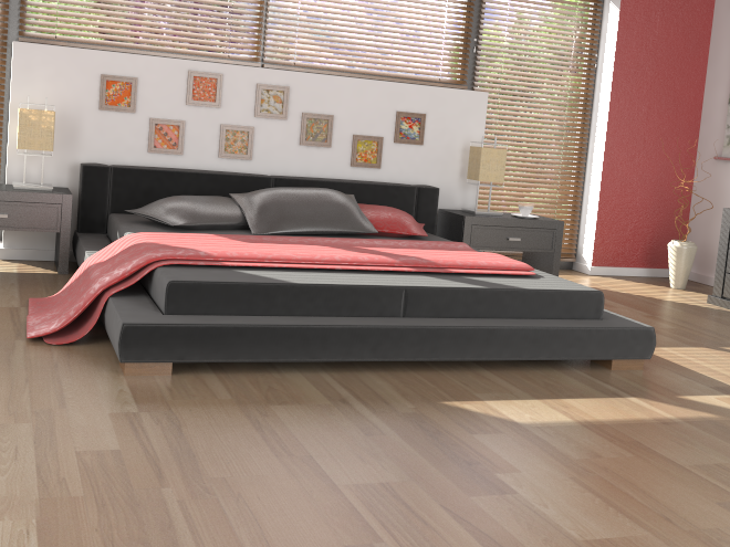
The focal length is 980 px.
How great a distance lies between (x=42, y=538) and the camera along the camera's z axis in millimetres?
2116

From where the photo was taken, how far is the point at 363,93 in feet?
19.8

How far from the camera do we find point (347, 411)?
10.5ft

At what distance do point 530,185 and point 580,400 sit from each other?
350cm

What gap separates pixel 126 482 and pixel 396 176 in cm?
400

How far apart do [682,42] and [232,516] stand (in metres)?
5.71

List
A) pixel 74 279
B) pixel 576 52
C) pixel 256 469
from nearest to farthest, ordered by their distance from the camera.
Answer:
pixel 256 469
pixel 74 279
pixel 576 52

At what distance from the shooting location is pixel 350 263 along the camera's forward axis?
4108 millimetres

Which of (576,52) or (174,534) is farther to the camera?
(576,52)

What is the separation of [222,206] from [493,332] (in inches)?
76.2

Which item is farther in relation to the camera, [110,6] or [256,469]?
[110,6]

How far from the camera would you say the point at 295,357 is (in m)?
3.57

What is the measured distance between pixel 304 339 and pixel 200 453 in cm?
93

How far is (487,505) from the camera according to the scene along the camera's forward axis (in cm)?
250

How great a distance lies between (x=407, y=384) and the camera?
360 centimetres

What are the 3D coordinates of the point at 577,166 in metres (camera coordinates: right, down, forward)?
(1.53, -0.77, 6.96)

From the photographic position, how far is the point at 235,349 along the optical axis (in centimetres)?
348

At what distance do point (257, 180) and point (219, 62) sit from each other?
832mm

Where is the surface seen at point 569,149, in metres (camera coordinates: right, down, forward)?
(1.45, -0.88, 6.92)

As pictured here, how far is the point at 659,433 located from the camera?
324 centimetres

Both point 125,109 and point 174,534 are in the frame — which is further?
point 125,109

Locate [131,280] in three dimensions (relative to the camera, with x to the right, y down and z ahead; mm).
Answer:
(-900, 24, 3811)

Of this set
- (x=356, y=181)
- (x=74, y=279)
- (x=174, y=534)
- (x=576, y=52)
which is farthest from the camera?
(x=576, y=52)
